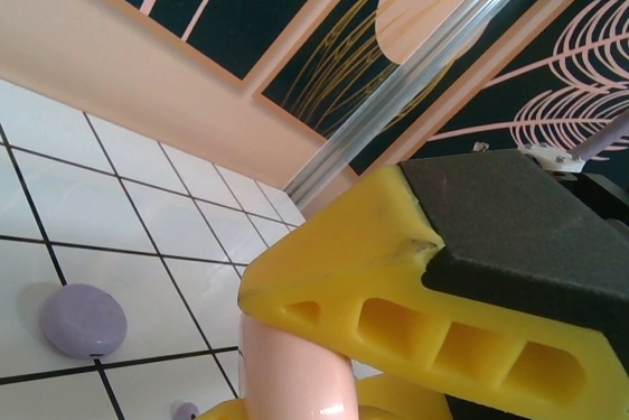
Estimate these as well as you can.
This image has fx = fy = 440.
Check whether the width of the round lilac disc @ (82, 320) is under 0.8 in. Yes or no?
no
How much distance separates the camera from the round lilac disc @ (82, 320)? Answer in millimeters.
254
